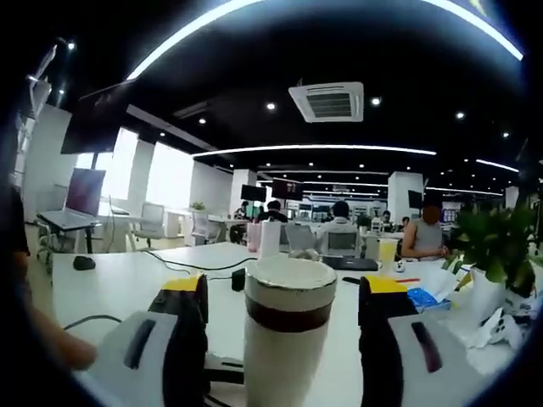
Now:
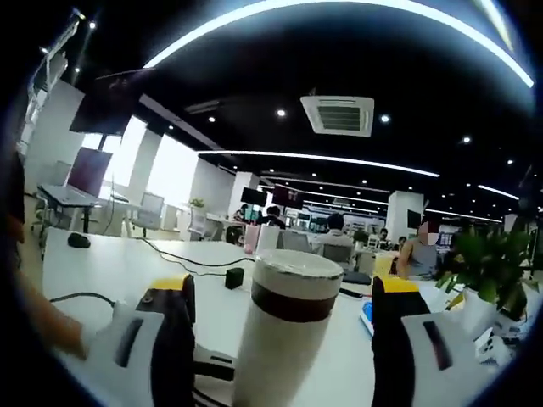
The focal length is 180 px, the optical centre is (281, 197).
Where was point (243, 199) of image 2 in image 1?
[242, 197]
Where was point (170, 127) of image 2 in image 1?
[162, 134]
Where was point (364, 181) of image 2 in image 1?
[361, 166]
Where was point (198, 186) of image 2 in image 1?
[196, 190]
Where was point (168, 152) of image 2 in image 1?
[163, 159]
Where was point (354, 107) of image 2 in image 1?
[343, 93]
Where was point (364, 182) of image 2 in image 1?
[361, 166]
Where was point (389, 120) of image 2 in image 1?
[380, 103]
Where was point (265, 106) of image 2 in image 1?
[255, 101]
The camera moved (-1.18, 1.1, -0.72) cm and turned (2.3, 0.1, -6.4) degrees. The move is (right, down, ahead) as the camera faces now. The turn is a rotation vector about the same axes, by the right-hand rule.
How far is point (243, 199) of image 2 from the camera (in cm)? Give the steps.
Same point in image 1: (242, 197)
Lens distortion: small
Corrected for the turn = (242, 197) rotated by (-2.3, -0.1, 6.4) degrees = (241, 200)
Shift in x = 241 - 243 = -2 px, too small to triangulate
Estimated depth ≈ 417.3 cm
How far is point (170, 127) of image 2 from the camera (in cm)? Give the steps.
Same point in image 1: (162, 134)
Lens distortion: too large to triangulate
Estimated depth ≈ 410.1 cm
